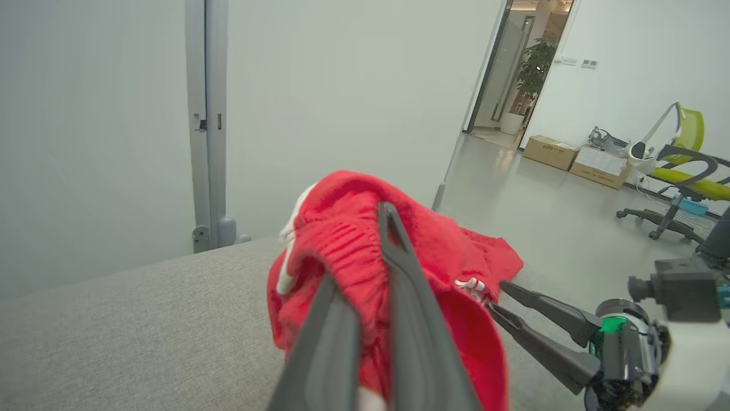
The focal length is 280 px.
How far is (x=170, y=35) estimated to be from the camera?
47.9cm

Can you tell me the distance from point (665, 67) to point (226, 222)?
5.318 metres

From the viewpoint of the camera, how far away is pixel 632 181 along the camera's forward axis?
3.801 meters

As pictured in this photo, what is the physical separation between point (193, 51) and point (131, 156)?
0.767 feet

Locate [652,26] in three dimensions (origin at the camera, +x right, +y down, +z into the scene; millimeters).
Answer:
(3753, -2215, 3345)

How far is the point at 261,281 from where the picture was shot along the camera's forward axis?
0.352 m

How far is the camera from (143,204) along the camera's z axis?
0.561m

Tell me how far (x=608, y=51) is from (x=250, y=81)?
16.886 feet

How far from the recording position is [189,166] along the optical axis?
589 mm

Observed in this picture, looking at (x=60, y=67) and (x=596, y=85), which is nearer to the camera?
(x=60, y=67)

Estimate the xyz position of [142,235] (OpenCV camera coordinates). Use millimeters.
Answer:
(-481, 85, 583)

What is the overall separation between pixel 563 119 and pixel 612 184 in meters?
1.167

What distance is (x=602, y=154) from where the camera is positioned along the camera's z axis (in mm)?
3911

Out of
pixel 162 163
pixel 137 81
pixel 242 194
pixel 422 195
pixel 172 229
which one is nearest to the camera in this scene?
pixel 137 81

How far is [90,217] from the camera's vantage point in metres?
0.506

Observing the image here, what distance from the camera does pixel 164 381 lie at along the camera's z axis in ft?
0.736

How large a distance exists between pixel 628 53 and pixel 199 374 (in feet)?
17.964

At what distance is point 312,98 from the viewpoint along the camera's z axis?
72.9cm

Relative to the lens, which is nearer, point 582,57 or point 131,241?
point 131,241

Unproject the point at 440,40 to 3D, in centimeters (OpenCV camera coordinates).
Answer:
(25.9, -53.2, 93.6)

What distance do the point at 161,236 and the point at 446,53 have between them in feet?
3.395

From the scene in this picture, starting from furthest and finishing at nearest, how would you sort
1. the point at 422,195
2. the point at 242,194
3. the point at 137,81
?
the point at 422,195, the point at 242,194, the point at 137,81

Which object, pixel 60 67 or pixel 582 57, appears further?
pixel 582 57
